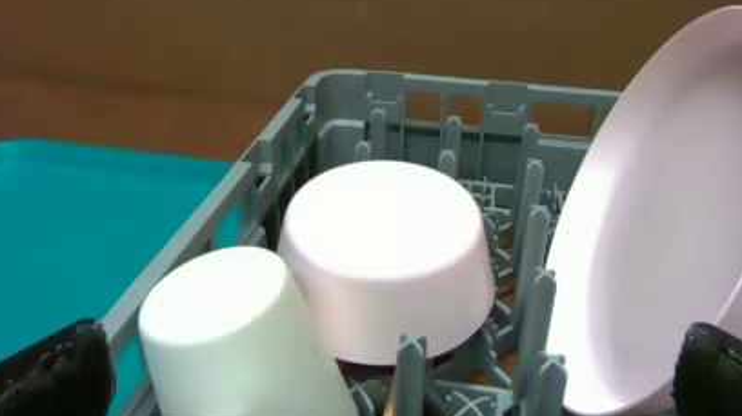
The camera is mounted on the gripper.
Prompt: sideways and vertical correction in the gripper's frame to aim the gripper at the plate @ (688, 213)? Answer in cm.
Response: 13.4 to the right, 7.1 down

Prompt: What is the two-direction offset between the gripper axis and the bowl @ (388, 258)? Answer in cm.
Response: 0.2 to the left, 8.9 down

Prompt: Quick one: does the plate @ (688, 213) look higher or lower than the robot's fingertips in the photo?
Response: Higher

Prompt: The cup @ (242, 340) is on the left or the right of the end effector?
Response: left

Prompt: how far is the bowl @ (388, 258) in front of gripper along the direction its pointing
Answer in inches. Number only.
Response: 5.8

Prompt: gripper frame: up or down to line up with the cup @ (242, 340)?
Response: down

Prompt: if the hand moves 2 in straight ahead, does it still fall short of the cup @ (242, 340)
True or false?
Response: True

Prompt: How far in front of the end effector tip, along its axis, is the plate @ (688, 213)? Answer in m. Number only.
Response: 0.157

